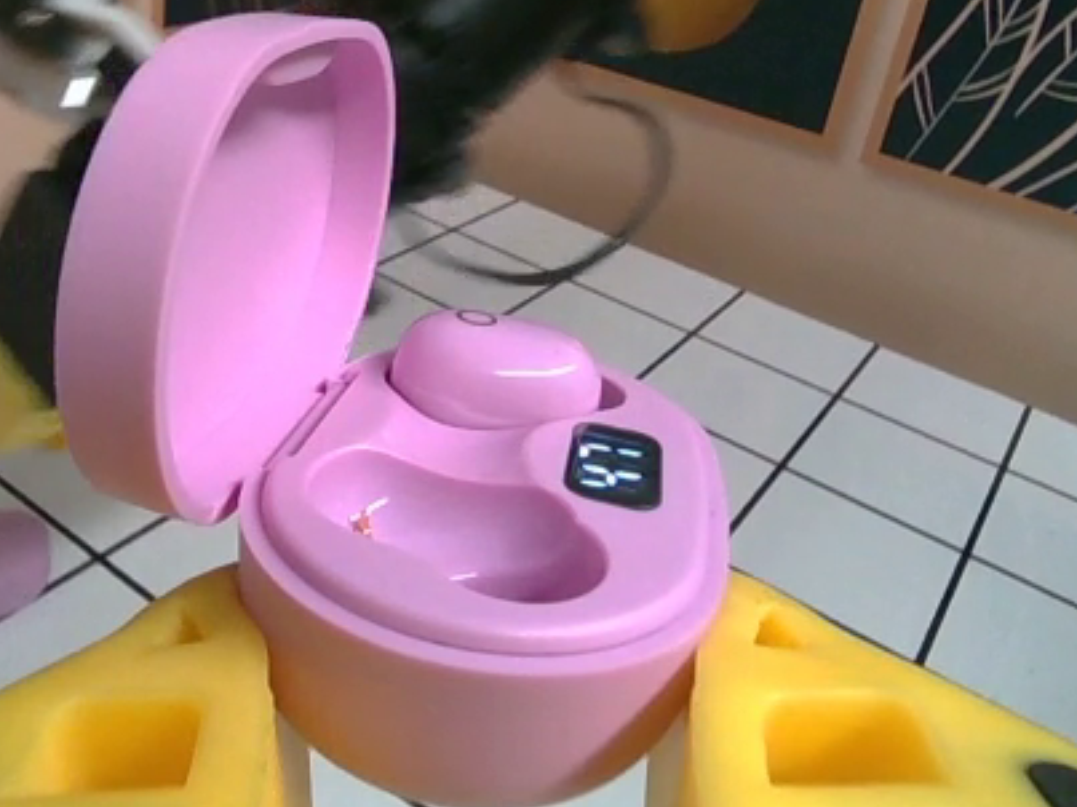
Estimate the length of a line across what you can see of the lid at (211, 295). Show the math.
Physical size ≈ 3.9 cm
Opposite edges: (163, 512), (274, 14)
Size in the image = √((274 - 163)² + (512 - 14)²) = 510 px
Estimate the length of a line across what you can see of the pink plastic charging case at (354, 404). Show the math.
Physical size ≈ 5.8 cm
Opposite edges: (116, 111), (641, 755)
Size in the image = √((641 - 116)² + (755 - 111)²) = 831 px
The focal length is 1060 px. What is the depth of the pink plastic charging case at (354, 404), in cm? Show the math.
Distance from the camera = focal length × physical size / size in the image = 1060 × 5.8 / 831 = 7.4 cm
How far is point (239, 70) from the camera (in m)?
0.074
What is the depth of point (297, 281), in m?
0.113
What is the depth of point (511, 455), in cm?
9.4
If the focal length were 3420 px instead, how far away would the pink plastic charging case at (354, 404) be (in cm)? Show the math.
Distance from the camera = focal length × physical size / size in the image = 3420 × 5.8 / 831 = 23.9 cm
